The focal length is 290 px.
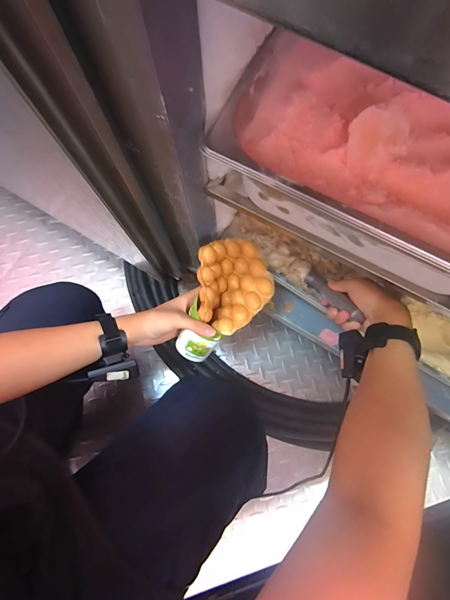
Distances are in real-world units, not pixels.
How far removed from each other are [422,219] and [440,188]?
0.088m

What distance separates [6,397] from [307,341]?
63.5 centimetres

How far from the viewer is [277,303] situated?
0.603 m

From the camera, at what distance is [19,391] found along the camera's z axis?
360mm

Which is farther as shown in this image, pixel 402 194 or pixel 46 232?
pixel 46 232

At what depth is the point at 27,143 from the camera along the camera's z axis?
1081 mm

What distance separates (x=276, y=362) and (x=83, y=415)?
499 millimetres

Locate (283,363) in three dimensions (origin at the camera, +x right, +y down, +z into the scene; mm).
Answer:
(151, 163, 757)

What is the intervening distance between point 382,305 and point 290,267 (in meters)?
0.178

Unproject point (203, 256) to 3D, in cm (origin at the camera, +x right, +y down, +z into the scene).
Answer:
(-3.0, -6.2, 41.5)

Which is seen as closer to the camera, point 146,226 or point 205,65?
point 205,65

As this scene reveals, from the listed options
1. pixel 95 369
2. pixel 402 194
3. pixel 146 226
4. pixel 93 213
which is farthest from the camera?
pixel 93 213

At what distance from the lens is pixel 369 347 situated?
1.165ft

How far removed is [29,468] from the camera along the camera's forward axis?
37.8 centimetres

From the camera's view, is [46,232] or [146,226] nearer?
[146,226]

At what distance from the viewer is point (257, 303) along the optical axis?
0.437 meters

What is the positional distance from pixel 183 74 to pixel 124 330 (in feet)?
1.027

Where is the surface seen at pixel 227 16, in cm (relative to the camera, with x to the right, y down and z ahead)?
(0.2, -20.0, 20.7)

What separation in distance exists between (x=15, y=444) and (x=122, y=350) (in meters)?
0.180

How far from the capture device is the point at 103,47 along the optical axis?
197mm

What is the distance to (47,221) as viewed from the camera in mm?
865

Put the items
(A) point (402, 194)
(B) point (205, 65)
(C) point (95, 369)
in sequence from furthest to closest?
(C) point (95, 369) → (A) point (402, 194) → (B) point (205, 65)

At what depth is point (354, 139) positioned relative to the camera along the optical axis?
0.294 meters
